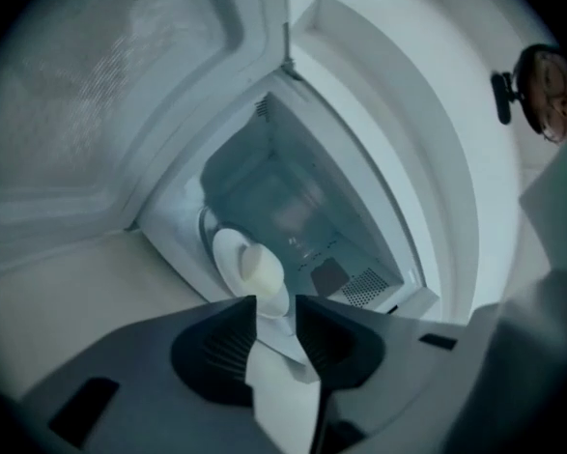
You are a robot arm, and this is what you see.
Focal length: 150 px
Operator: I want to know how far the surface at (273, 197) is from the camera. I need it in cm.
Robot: The range from the camera to the surface at (273, 197) is 37.7 cm.
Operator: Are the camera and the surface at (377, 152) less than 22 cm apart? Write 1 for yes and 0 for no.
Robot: 0
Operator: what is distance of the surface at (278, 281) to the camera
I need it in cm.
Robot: The depth at the surface at (278, 281) is 18.8 cm.
